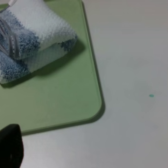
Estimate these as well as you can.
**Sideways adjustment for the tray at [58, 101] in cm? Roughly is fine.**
left: 8

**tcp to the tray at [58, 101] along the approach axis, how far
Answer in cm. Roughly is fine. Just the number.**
25

